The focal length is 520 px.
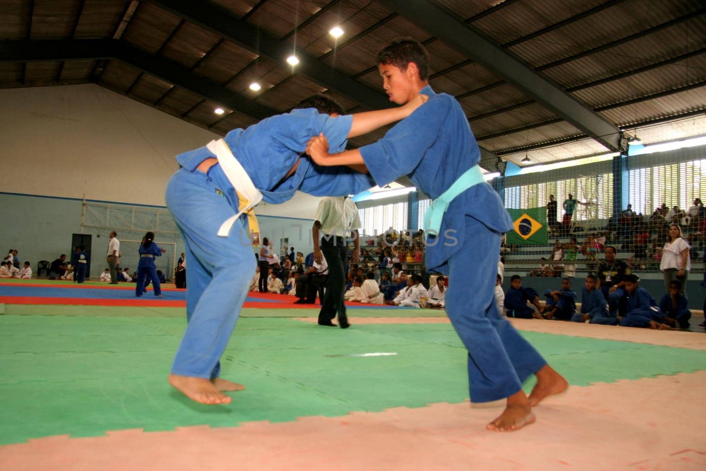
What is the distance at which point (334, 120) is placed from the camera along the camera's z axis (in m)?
2.20

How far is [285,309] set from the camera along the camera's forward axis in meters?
8.49

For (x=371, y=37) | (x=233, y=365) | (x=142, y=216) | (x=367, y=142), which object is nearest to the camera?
(x=233, y=365)

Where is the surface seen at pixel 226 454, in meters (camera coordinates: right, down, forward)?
(-0.38, 0.65, 1.55)

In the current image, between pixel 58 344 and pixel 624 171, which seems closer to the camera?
pixel 58 344

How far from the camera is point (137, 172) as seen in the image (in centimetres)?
2338

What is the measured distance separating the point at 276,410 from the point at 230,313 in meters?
0.46

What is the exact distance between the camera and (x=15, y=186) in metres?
21.4

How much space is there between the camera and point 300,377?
284 cm

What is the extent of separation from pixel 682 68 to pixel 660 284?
217 inches

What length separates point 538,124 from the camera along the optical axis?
1697cm

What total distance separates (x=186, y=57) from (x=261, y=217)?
935 cm

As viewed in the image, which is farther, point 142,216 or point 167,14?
point 142,216

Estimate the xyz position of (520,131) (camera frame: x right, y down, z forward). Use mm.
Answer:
(5659, -3518, 17649)

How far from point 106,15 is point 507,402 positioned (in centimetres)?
1817

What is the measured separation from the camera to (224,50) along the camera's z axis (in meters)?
17.4

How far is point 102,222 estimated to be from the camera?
22430 millimetres

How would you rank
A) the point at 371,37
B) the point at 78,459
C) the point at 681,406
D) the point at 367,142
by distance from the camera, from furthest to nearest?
1. the point at 367,142
2. the point at 371,37
3. the point at 681,406
4. the point at 78,459

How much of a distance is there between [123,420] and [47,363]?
54.6 inches

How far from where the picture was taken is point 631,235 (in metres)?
13.5

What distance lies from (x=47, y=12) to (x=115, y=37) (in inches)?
151

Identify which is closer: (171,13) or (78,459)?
(78,459)

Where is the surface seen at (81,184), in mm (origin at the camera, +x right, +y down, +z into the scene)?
(-11774, -2203, 22481)
